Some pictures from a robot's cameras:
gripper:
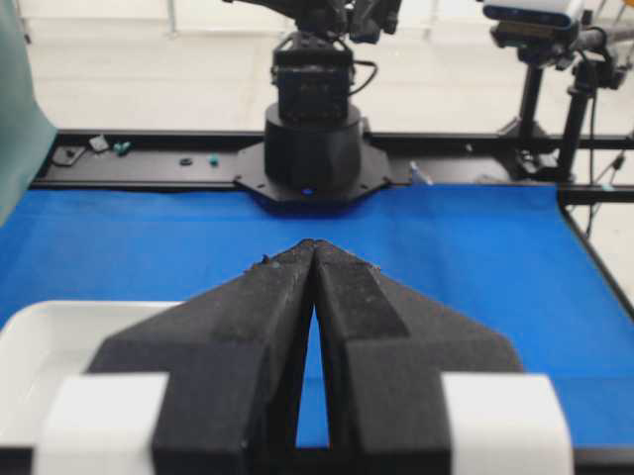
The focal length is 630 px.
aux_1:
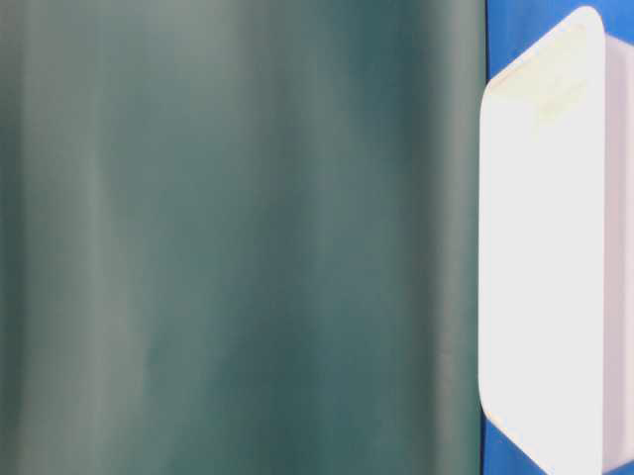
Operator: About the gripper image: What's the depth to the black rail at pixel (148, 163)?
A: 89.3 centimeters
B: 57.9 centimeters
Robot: A
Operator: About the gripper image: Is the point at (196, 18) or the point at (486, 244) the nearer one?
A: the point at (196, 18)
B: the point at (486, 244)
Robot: B
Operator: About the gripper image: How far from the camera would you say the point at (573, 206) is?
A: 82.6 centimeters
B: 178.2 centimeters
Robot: A
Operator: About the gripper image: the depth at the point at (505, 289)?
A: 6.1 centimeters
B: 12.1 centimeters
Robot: B
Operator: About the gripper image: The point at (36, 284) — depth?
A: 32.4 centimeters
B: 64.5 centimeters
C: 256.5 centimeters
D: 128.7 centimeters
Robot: B
